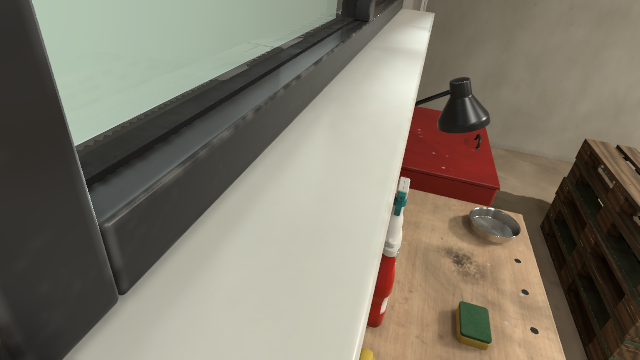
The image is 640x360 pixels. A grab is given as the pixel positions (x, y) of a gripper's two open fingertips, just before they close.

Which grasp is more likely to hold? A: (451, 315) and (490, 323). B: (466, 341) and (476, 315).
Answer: A

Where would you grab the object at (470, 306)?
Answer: [[452, 326], [492, 347]]

